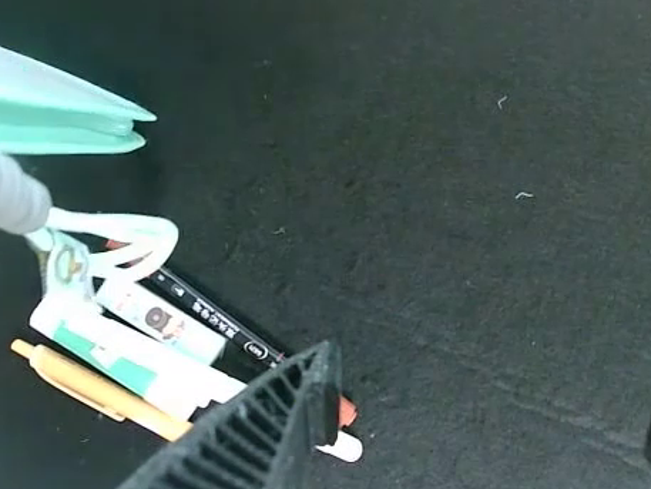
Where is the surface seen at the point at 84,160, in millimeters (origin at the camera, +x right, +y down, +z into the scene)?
(-121, -42, 335)

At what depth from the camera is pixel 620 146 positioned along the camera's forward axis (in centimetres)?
35.3

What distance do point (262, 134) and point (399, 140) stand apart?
73 millimetres

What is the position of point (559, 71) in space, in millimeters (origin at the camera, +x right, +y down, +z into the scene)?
(130, -96, 360)

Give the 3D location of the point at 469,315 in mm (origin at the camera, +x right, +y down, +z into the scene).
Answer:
(74, 37, 329)

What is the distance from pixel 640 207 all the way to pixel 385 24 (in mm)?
172

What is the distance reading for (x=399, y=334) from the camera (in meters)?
0.325

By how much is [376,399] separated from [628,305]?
143 mm

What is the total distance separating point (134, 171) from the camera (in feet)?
1.102

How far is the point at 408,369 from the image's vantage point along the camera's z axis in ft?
1.055

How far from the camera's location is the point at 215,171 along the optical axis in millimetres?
339

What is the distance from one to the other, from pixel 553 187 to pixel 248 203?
0.163m

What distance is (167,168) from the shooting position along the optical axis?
337mm

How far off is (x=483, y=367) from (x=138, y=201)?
0.194 m

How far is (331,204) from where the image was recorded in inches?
13.32

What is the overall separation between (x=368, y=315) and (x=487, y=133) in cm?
12.0

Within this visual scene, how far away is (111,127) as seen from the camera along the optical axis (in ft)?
1.046

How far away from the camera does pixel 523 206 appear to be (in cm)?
34.3
